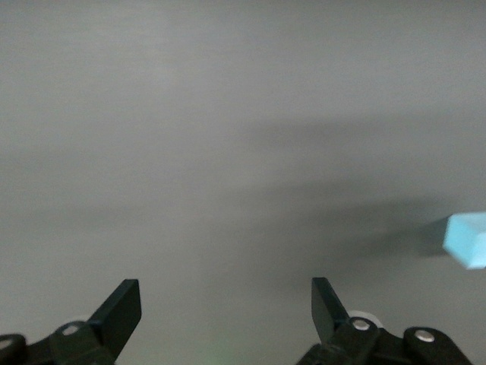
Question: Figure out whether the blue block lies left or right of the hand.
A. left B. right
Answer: B

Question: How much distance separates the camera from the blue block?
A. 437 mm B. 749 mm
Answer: A

